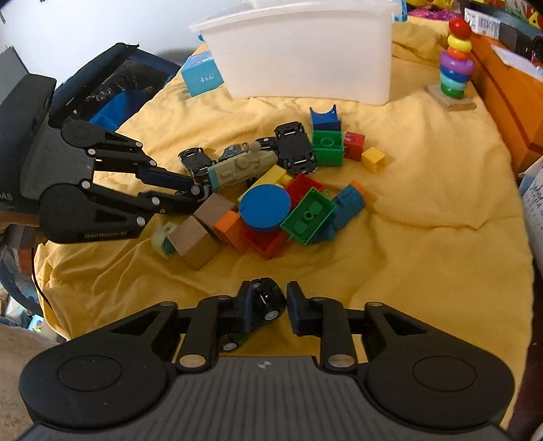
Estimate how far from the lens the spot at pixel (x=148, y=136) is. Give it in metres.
Around 0.358 metres.
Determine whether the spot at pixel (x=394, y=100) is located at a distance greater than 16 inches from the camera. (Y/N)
N.
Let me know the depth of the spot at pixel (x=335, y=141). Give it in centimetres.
Roughly 23.5 centimetres from the viewpoint.
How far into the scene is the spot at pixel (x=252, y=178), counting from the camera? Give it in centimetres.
About 23.0 centimetres from the camera.
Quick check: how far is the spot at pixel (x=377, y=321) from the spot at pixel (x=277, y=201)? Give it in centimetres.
Close to 12.8 centimetres.
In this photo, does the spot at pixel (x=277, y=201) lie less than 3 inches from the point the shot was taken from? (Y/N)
N.
